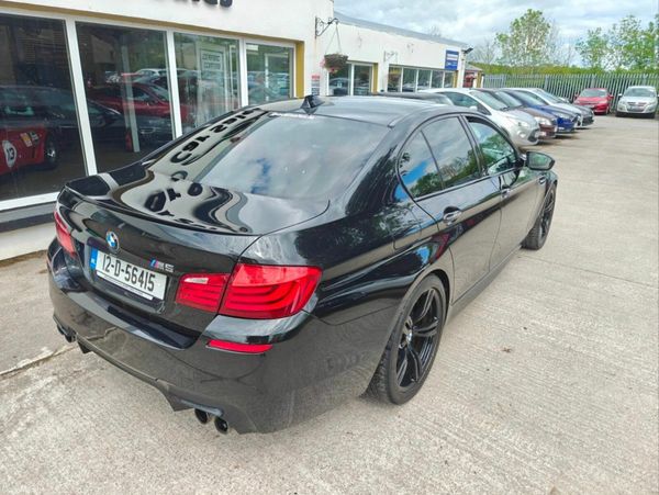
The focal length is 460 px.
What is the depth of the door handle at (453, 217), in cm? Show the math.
Opposite edges: (443, 216), (461, 216)
True size: about 9.4 cm
Size in the image = 461 - 443 = 18 px
Distance = focal length * true size / size in the image = 460 * 9.4 / 18 = 240.2 cm
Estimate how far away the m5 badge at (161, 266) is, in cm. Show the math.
Opposite edges: (149, 262), (174, 270)
True size: about 9.5 cm
Size in the image = sqrt((174 - 149)^2 + (270 - 262)^2) = 26 px
Distance = focal length * true size / size in the image = 460 * 9.5 / 26 = 168.1 cm
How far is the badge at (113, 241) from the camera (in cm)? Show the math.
Opposite edges: (109, 230), (114, 252)
True size: about 8.9 cm
Size in the image = sqrt((114 - 109)^2 + (252 - 230)^2) = 23 px
Distance = focal length * true size / size in the image = 460 * 8.9 / 23 = 178.0 cm
